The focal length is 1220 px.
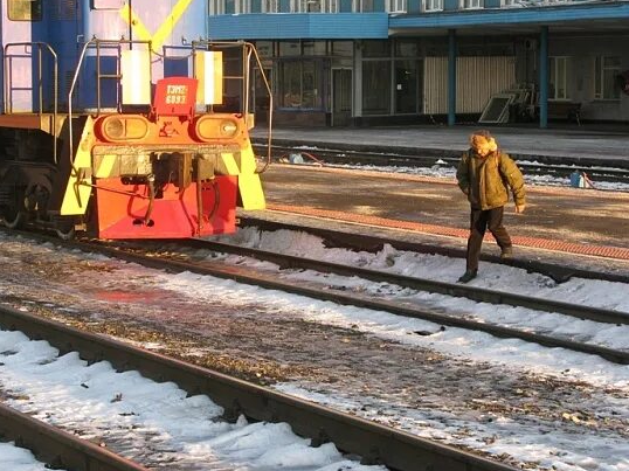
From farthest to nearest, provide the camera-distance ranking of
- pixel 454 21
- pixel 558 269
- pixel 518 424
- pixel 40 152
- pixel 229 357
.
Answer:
pixel 454 21 > pixel 40 152 > pixel 558 269 > pixel 229 357 > pixel 518 424

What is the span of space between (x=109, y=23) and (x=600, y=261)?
605 cm

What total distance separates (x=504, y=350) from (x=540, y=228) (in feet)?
22.0

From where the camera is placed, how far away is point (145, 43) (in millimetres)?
13959

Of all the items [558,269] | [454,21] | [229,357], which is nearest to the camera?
[229,357]

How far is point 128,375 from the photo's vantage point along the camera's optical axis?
842 cm

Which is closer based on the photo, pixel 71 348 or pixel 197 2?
pixel 71 348

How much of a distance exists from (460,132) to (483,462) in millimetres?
35394

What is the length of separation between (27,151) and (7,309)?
15.1ft

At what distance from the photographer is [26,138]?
1436 cm

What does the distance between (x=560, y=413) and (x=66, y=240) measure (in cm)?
872

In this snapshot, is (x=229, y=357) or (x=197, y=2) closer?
(x=229, y=357)

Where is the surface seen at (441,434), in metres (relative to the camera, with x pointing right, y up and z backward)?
(0.72, -1.12, -6.93)

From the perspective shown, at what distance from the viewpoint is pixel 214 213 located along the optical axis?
14.0 m

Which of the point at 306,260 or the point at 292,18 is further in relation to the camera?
the point at 292,18

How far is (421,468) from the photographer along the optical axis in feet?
20.5

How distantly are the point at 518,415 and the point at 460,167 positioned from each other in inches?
200

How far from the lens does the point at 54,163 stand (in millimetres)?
13693

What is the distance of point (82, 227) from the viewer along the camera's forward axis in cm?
1435

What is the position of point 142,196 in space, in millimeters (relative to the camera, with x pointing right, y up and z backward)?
(-1868, 419, -13313)

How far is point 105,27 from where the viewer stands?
45.4 feet

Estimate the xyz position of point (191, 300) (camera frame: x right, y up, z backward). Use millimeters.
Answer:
(-1140, -605, -11369)

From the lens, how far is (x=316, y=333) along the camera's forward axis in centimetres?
985
